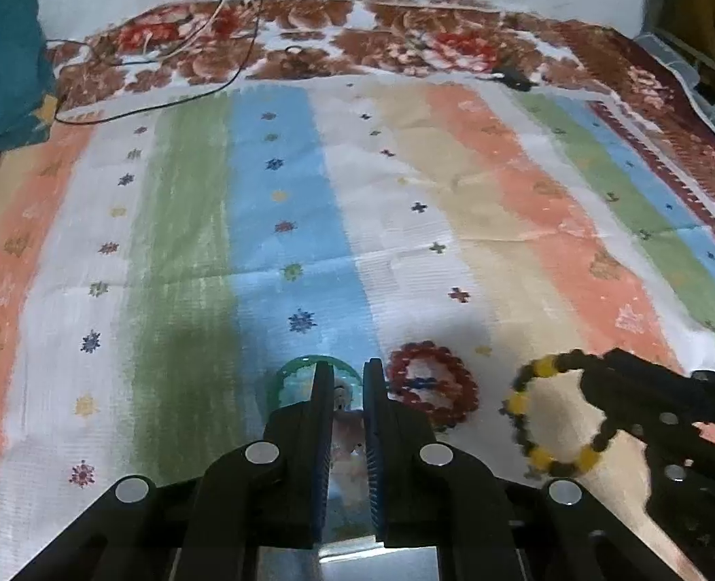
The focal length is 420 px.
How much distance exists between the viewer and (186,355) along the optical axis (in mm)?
313

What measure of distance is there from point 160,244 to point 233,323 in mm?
127

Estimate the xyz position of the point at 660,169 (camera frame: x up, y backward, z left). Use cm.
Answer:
(21.9, -61.0, -57.1)

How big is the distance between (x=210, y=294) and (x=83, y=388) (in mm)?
141

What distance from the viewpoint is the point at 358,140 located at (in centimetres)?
52.6

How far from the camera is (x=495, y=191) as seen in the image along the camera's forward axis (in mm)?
478

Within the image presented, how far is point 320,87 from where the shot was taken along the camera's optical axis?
2.052ft

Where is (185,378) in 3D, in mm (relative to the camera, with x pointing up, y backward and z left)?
(-69, -300, 133)

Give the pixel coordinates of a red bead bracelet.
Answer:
(469, 386)

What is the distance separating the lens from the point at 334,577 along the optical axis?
218 millimetres

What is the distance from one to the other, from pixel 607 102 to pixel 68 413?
1.078 m

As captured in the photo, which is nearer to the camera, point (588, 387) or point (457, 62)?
point (588, 387)

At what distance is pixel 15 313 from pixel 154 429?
20.4 cm

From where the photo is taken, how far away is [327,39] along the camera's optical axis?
0.721 m

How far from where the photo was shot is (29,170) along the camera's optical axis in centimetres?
44.8

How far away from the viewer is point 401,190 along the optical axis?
1.513 feet

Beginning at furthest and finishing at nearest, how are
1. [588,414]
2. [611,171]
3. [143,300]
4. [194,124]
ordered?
[611,171], [194,124], [143,300], [588,414]

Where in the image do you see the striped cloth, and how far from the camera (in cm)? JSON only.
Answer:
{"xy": [204, 247], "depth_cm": 38.9}

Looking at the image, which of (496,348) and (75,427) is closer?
(75,427)
